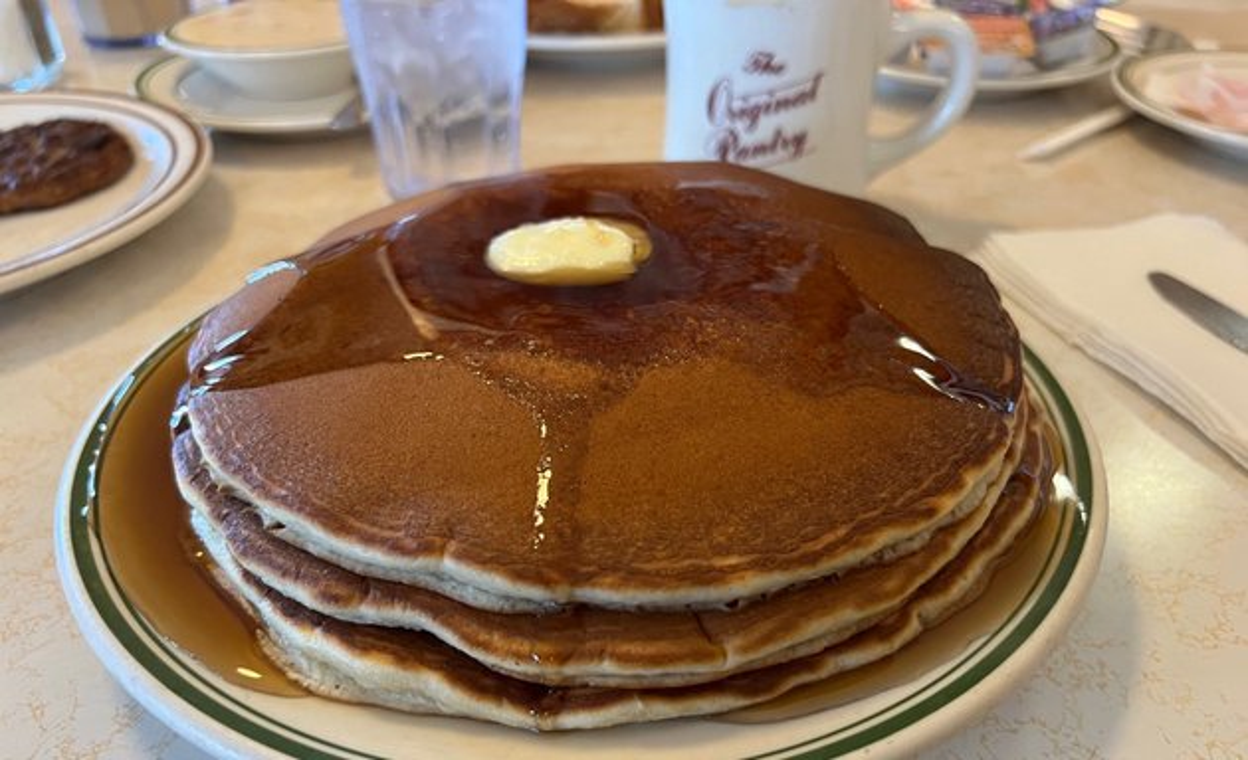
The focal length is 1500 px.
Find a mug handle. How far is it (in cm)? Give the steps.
Position in the image: (949, 92)
Edges: (878, 173), (951, 14)
Span in the image = √((951 - 878)² + (173 - 14)²) = 175 px
Physical span ≈ 6.2 cm
Distance = focal length · physical span / span in the image = 1500 · 6.2 / 175 = 53.1 cm
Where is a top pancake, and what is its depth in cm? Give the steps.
Position in the image: (611, 390)
Edges: (189, 408), (1015, 379)
Span in the image = √((1015 - 189)² + (408 - 379)²) = 827 px
Physical span ≈ 19.8 cm
Distance = focal length · physical span / span in the image = 1500 · 19.8 / 827 = 35.9 cm
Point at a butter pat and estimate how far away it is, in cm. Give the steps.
Position in the image: (569, 252)
Edges: (486, 256), (650, 248)
Span in the image = √((650 - 486)² + (256 - 248)²) = 164 px
Physical span ≈ 4.4 cm
Distance = focal length · physical span / span in the image = 1500 · 4.4 / 164 = 40.2 cm
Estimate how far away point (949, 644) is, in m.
0.343
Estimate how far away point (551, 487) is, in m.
0.340
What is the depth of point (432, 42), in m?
0.578
